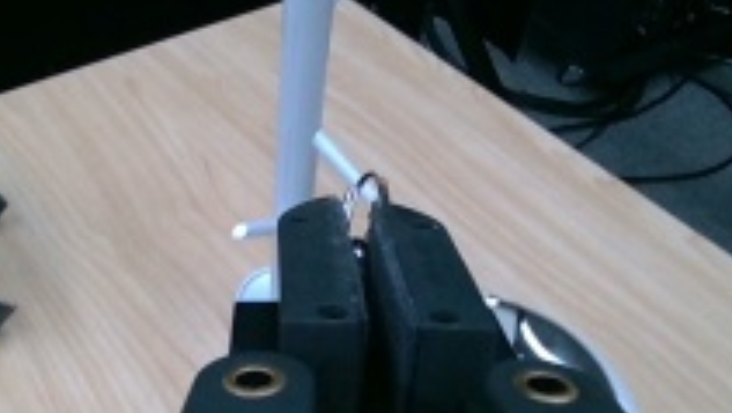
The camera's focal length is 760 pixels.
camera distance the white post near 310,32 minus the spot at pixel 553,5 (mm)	-1334
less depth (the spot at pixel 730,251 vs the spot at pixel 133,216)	spot at pixel 133,216
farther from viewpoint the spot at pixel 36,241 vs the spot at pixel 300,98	spot at pixel 36,241
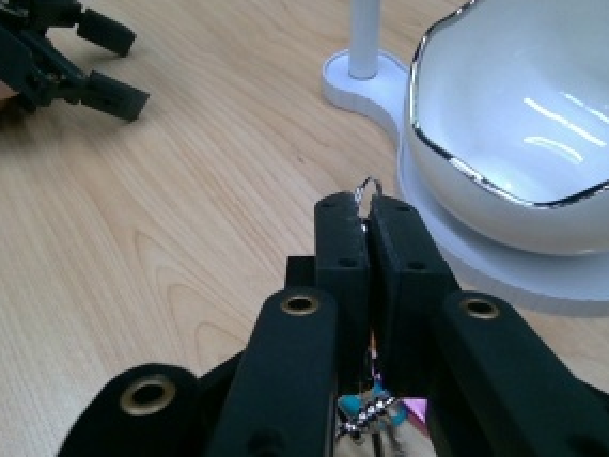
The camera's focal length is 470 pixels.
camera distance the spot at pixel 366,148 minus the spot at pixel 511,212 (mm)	121
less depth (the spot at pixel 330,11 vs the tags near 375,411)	tags near 375,411
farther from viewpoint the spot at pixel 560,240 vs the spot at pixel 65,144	spot at pixel 65,144
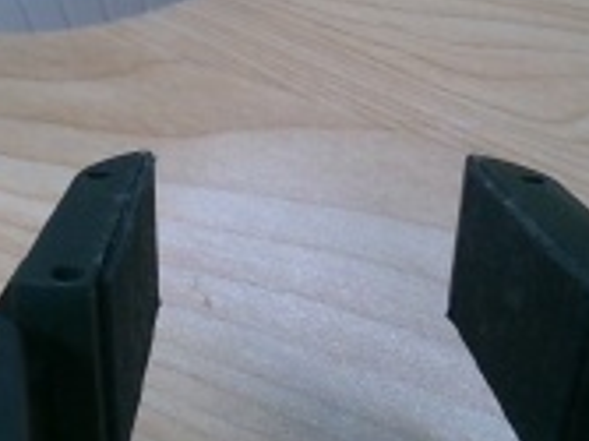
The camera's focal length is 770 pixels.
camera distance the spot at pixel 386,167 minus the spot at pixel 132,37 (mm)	-28
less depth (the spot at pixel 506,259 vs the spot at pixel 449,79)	spot at pixel 506,259
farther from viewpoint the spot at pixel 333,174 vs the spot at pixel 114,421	spot at pixel 333,174
